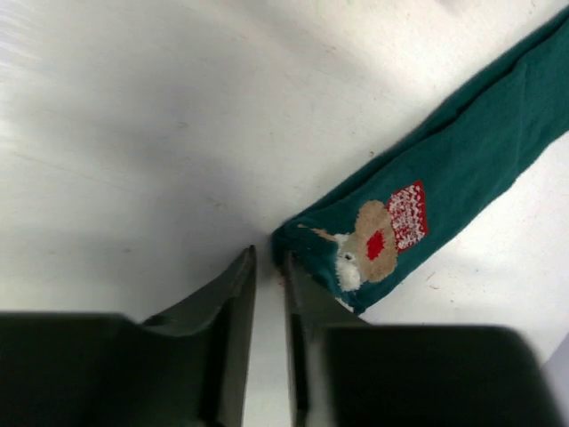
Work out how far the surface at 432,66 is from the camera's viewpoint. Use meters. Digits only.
0.158
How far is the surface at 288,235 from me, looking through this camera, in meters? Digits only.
0.155
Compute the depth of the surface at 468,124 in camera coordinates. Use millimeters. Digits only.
182
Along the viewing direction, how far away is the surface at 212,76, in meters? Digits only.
0.113
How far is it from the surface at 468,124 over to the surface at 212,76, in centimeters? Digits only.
13.9
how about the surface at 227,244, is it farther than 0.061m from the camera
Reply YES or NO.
YES.
